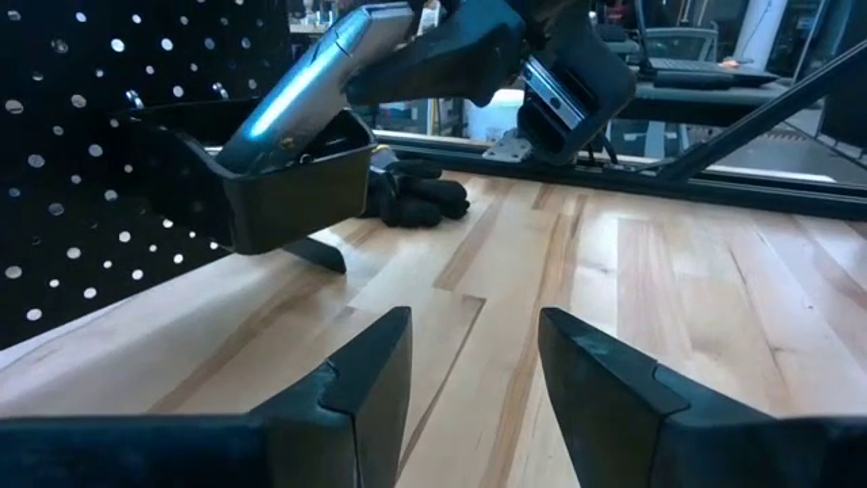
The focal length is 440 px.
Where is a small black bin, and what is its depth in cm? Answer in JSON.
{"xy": [258, 212], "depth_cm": 20.1}
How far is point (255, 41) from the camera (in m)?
0.308
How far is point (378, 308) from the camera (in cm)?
29.7
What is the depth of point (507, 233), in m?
0.410
